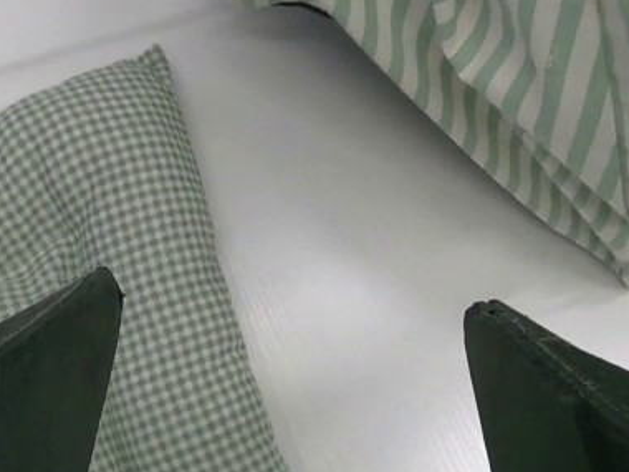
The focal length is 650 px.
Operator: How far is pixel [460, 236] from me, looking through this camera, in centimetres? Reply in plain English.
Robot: The distance between the camera and pixel [460, 236] comes out to 43.7 centimeters.
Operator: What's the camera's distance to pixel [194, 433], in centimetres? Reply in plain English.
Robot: The depth of pixel [194, 433] is 32.6 centimeters.
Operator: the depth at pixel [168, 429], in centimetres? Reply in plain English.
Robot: Along the camera's viewing axis, pixel [168, 429] is 32.5 centimeters out.
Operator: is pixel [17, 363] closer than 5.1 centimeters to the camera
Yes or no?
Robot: No.
